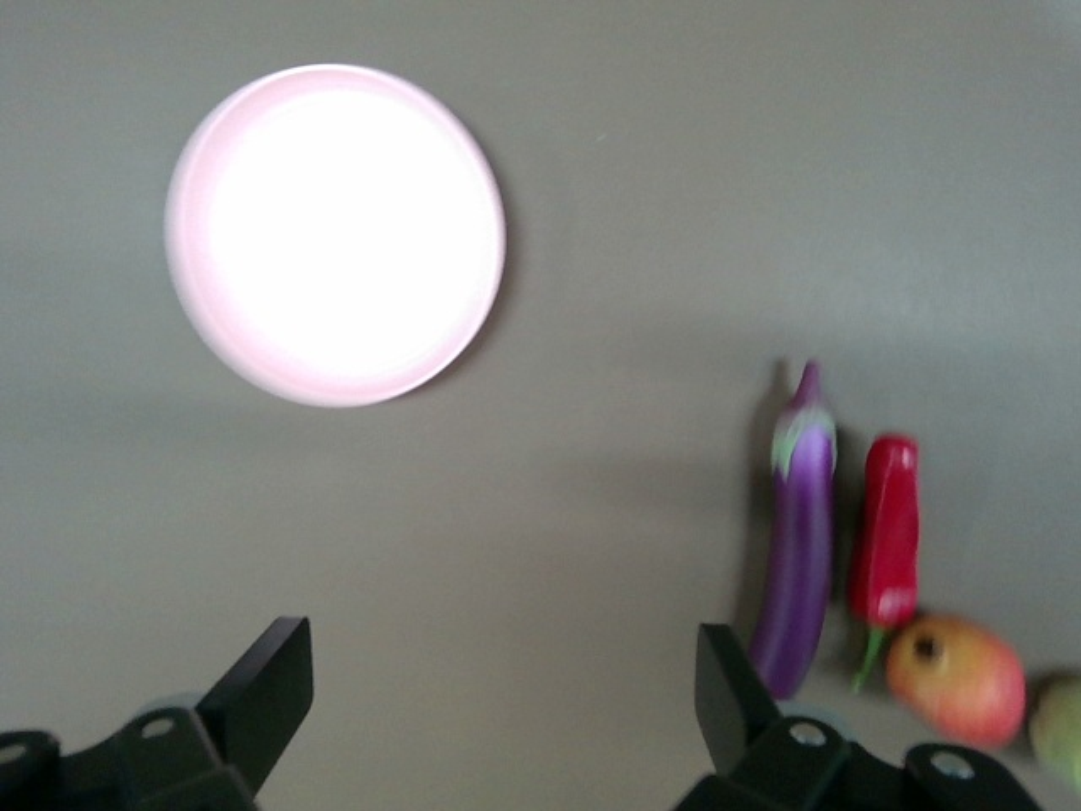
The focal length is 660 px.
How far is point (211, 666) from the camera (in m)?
0.467
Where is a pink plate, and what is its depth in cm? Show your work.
Position in the image: (335, 235)
Edges: (335, 66), (335, 406)
Size in the image = 406 − 66 = 340 px
Actual size ≈ 20.0 cm
Depth = focal length × actual size ÷ size in the image = 660 × 20.0 ÷ 340 = 38.8 cm
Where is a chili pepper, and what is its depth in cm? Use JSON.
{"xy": [884, 582], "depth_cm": 41.1}
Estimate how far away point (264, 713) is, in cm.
12.5
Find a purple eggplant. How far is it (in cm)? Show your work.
Position in the image: (782, 649)
Edges: (773, 527), (833, 534)
Size in the image = √((833 − 773)² + (534 − 527)²) = 60 px
Actual size ≈ 3.7 cm
Depth = focal length × actual size ÷ size in the image = 660 × 3.7 ÷ 60 = 40.7 cm
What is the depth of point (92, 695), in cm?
47.1
